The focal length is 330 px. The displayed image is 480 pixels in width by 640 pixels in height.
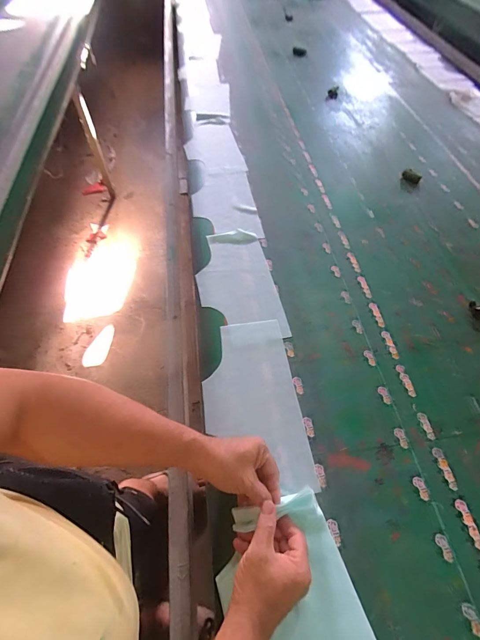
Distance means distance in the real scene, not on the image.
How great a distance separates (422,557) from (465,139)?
1.269 meters

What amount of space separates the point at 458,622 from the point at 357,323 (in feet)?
1.540

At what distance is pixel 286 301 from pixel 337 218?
337 mm

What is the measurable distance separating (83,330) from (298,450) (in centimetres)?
152.6

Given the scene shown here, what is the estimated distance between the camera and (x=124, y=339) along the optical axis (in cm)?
174.8

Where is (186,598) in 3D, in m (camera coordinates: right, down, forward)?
(-0.072, 0.375, 0.441)

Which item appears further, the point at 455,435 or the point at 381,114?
the point at 381,114

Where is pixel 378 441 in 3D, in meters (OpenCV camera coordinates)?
(0.234, 0.205, 0.551)

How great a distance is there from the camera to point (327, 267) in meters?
0.780

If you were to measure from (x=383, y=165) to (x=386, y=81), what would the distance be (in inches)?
29.78

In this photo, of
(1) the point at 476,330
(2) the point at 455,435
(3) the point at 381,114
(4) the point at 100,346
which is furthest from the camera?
(4) the point at 100,346

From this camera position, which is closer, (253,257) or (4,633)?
(4,633)

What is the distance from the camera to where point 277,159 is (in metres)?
1.054

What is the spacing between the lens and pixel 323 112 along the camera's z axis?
1.296 m

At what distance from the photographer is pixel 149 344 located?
66.72 inches

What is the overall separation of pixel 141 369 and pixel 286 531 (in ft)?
4.169

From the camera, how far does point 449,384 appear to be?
0.615 metres

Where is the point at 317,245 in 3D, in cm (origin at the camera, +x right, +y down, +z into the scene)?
(19.6, -18.7, 82.6)

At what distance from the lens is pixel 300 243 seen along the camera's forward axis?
2.724 ft

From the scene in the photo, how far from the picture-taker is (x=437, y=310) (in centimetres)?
71.6

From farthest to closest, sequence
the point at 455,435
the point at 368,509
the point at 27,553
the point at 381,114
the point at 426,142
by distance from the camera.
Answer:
the point at 381,114
the point at 426,142
the point at 455,435
the point at 368,509
the point at 27,553

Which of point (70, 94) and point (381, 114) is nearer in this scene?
point (381, 114)

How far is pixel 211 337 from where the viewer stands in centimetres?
66.5
